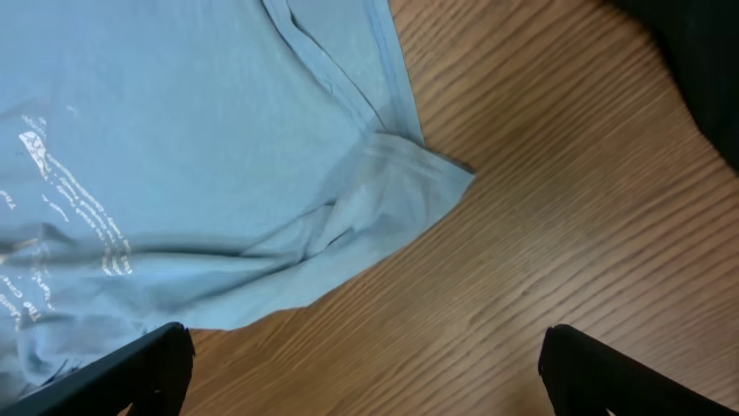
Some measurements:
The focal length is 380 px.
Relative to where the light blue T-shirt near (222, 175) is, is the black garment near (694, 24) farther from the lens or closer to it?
closer
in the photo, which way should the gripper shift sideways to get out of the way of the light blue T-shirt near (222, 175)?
right
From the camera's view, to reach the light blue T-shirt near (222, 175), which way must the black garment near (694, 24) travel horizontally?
left
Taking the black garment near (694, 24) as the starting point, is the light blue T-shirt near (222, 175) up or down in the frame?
down
